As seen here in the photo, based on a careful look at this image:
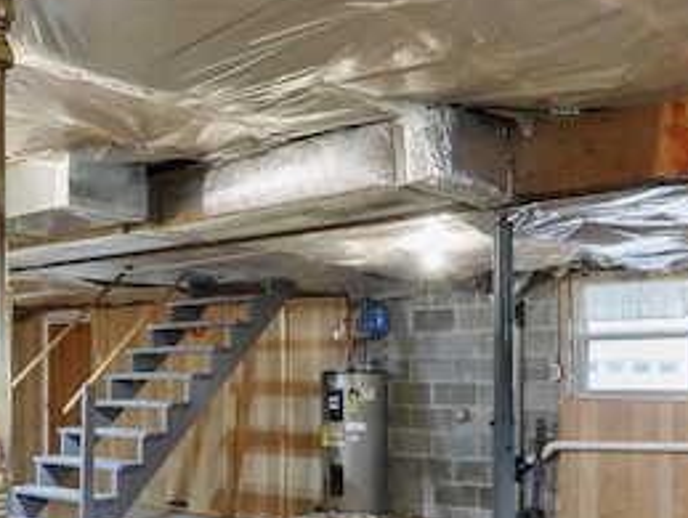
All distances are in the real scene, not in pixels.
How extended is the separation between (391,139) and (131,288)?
407cm

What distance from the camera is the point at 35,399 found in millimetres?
8126

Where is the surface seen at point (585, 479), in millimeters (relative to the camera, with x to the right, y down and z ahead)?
(1439, 1361, 5624)

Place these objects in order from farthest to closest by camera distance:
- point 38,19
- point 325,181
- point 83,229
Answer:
point 83,229
point 325,181
point 38,19

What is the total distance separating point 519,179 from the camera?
8.86 ft

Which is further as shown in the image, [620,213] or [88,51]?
[620,213]

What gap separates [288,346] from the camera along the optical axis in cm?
670

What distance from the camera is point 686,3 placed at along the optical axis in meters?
1.94

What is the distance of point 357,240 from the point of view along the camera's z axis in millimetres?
4250

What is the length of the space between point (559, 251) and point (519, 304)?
1.09 metres

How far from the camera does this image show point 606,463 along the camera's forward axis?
18.3 ft

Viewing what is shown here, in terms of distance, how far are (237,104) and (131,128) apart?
40 centimetres

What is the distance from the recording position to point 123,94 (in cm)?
230

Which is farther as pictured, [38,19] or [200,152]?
[200,152]

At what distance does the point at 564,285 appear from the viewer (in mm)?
5796

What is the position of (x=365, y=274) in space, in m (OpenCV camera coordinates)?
(0.11, 0.12, 5.72)

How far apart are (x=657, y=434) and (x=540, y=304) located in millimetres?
1035

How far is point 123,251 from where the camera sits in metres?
3.68

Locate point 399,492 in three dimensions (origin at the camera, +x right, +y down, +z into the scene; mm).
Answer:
(380, 1641, 6209)

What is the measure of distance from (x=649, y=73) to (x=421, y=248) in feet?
7.82

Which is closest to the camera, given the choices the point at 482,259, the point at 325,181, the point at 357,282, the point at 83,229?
the point at 325,181

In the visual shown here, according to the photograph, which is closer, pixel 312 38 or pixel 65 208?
pixel 312 38

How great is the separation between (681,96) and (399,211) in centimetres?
79
